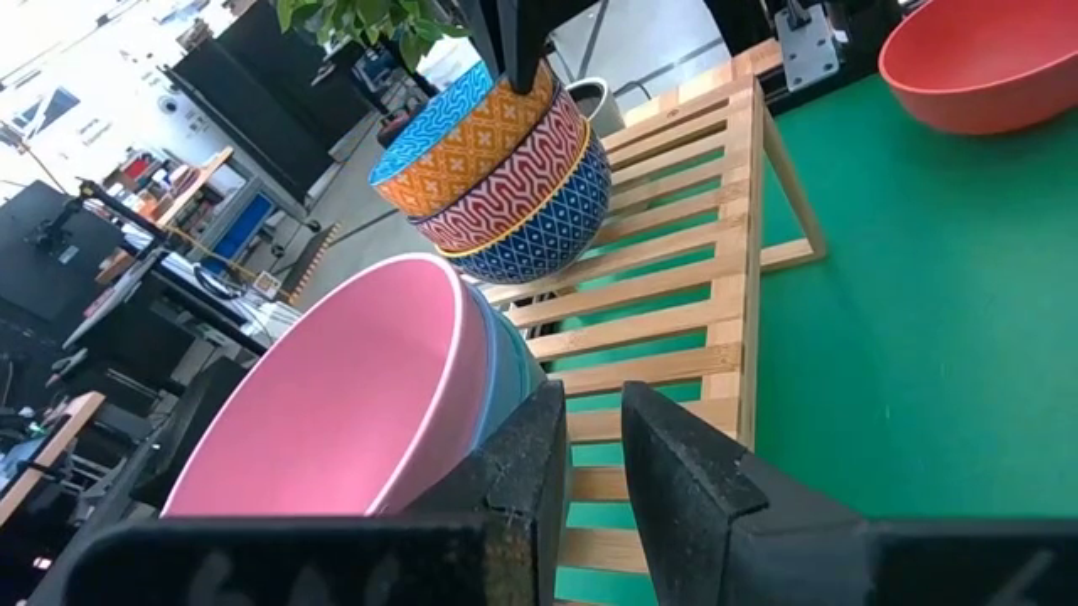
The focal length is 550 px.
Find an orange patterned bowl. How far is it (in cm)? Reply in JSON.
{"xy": [462, 135], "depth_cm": 26.0}
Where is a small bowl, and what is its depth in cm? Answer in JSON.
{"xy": [526, 177], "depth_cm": 27.7}
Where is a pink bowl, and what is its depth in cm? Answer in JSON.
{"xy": [342, 428], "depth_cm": 25.2}
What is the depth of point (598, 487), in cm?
22.8
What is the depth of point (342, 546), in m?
0.04
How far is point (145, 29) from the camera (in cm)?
457.1
